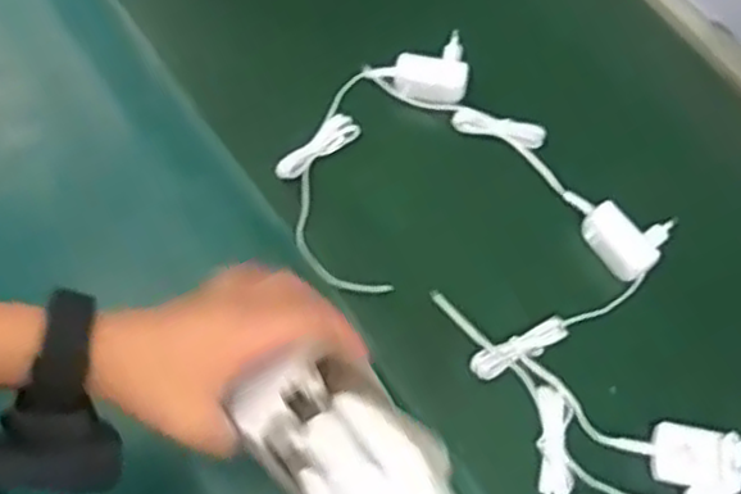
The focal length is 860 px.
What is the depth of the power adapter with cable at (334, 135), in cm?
71.7
